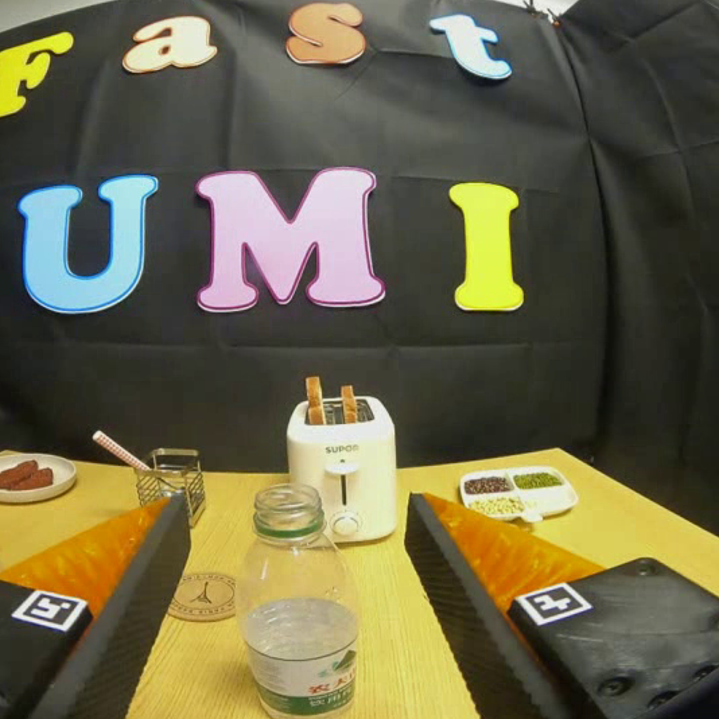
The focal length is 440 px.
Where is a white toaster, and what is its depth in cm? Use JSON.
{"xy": [341, 455], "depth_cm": 44.5}
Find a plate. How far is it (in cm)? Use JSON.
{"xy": [0, 462], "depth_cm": 63.6}
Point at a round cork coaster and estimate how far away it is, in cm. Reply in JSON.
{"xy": [203, 599], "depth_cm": 32.4}
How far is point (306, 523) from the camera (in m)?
0.18
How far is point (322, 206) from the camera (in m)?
0.82
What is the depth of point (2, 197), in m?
0.82
